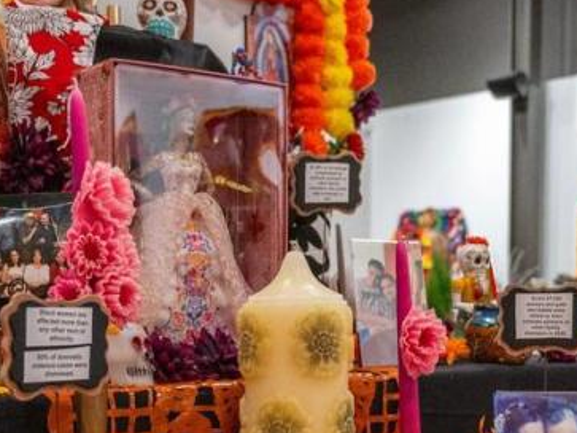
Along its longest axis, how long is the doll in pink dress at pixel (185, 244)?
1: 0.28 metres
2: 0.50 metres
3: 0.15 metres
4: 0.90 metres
1

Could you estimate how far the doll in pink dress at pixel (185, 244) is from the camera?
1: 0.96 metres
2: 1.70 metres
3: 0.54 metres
2

